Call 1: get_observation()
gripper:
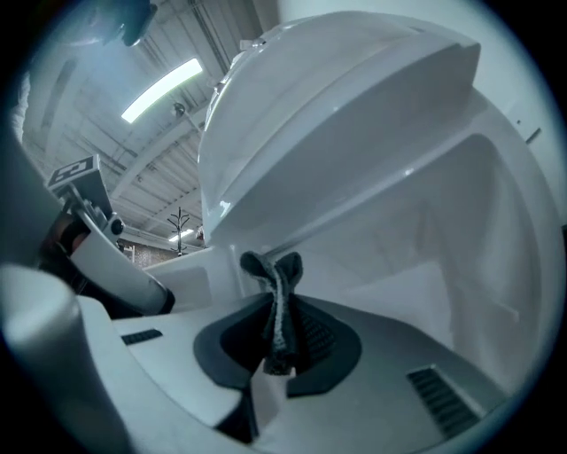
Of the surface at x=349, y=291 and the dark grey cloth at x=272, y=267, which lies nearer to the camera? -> The dark grey cloth at x=272, y=267, I think.
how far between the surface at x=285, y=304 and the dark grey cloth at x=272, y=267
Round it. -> Estimated: 0.03 metres.
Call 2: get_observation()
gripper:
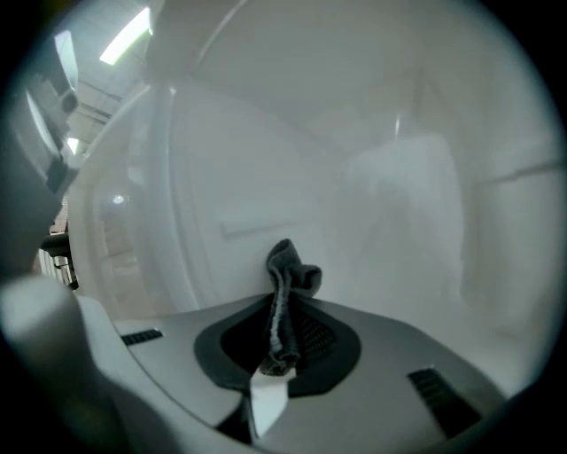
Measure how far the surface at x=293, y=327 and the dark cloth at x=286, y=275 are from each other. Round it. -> 0.04 metres or so.
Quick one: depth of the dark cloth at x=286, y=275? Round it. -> 0.11 metres or so.
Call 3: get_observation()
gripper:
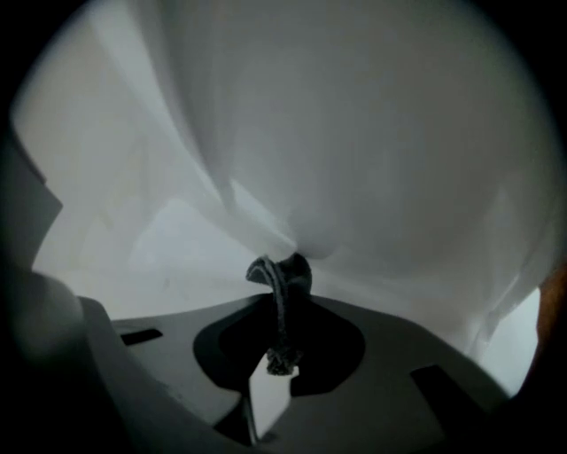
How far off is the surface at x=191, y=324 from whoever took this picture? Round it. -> The depth is 0.05 metres.
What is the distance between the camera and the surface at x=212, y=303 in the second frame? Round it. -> The depth is 0.09 metres.
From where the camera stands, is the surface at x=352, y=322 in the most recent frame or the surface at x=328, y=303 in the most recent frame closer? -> The surface at x=352, y=322 in the most recent frame is closest.
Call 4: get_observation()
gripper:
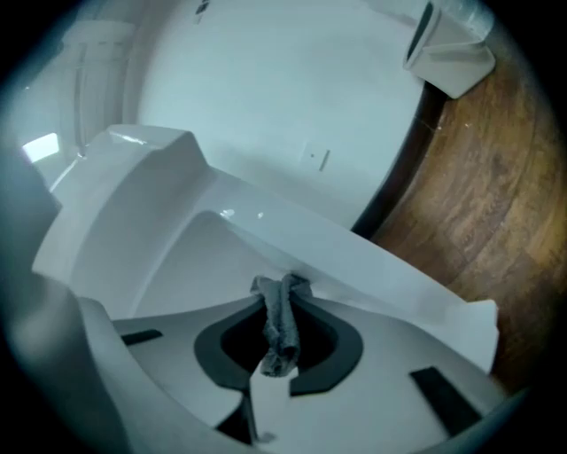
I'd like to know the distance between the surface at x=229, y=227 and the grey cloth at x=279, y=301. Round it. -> Somewhere around 0.07 metres.
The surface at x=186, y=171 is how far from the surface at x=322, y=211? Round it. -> Estimated: 0.54 metres.
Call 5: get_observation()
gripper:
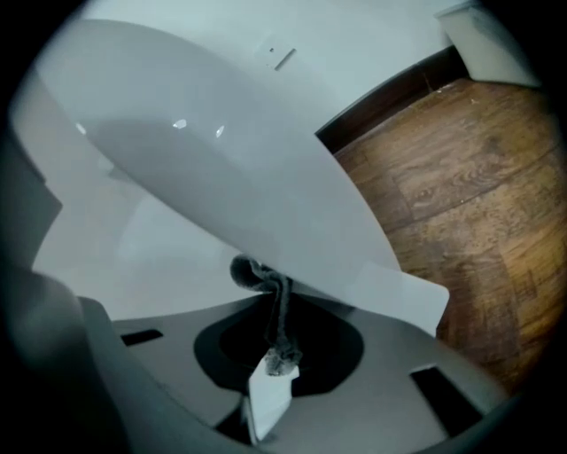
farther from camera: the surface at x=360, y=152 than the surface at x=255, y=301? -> yes
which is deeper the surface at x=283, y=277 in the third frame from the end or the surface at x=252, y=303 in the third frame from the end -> The surface at x=283, y=277 in the third frame from the end sits farther back.
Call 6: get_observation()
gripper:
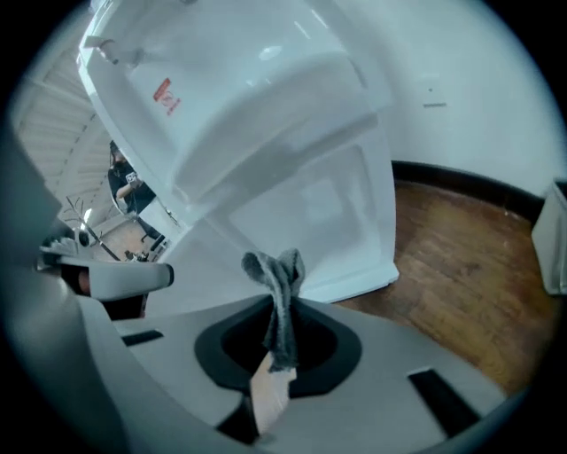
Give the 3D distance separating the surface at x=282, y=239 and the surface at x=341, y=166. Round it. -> Straight line: 0.17 metres.
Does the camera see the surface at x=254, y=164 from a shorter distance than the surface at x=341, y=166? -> yes
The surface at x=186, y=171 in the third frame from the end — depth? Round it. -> That's 0.10 metres.
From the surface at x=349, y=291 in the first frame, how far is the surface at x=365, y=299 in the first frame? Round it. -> roughly 0.03 metres
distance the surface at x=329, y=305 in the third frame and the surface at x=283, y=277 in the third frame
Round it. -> Roughly 0.04 metres.
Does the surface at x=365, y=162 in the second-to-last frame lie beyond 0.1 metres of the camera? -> yes
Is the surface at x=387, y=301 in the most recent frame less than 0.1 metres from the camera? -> no
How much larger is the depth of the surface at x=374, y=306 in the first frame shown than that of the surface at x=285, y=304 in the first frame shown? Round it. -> Roughly 0.09 metres.
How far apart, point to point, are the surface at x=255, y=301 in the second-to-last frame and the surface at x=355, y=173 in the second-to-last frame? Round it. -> My estimate is 0.31 metres.
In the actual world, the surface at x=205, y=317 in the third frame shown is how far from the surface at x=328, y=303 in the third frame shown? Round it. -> Around 0.07 metres.
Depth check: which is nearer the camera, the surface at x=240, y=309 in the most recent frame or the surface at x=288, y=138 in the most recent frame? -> It looks like the surface at x=240, y=309 in the most recent frame is nearer.
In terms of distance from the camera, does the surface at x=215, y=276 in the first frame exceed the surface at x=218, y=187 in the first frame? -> yes
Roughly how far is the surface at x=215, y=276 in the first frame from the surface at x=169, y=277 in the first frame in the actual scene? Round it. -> Straight line: 0.08 metres.
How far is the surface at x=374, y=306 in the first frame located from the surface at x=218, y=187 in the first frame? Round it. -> That's roughly 0.28 metres.
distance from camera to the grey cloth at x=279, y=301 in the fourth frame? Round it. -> Close to 0.09 metres.
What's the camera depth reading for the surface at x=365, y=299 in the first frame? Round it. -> It's roughly 0.19 metres from the lens.
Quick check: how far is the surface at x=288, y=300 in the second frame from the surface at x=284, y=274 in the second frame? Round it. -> My estimate is 0.02 metres.
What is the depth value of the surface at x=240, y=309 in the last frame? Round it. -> It's roughly 0.08 metres from the lens.
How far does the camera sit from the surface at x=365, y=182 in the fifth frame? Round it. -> It's roughly 0.23 metres from the lens.
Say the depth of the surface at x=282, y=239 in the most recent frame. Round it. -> Estimated at 0.27 metres.
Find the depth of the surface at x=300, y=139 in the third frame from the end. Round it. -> I'd estimate 0.46 metres.
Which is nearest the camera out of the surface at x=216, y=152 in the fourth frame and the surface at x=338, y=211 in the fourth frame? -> The surface at x=338, y=211 in the fourth frame, it seems.
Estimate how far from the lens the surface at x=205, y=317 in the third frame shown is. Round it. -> It's 0.06 metres away.
